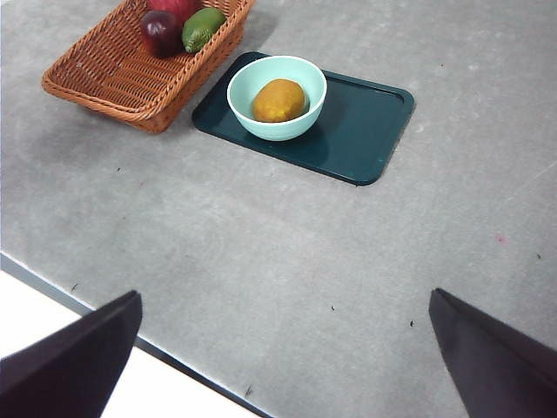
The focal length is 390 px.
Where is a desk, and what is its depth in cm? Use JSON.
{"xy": [287, 260], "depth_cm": 41.4}
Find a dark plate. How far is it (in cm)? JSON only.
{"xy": [365, 131], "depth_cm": 49.4}
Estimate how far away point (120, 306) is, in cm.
11.0
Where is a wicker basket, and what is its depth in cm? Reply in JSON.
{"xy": [131, 75], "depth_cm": 58.6}
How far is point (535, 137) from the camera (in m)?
0.472
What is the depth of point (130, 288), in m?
0.412
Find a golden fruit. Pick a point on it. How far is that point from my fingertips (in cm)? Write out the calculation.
Where the fingertips would meet: pixel (288, 302), depth ~ 12.3 cm
Golden fruit: pixel (278, 101), depth ~ 47.4 cm
Ahead = object depth - fingertip depth = 47.4 - 12.3 = 35.1 cm
Right of the fingertips ~ -0.9 cm
Down from the fingertips ~ -15.8 cm
Total distance = sqrt(ahead**2 + right**2 + down**2) = sqrt(35.1**2 + (-0.9)**2 + (-15.8)**2) = 38.5 cm
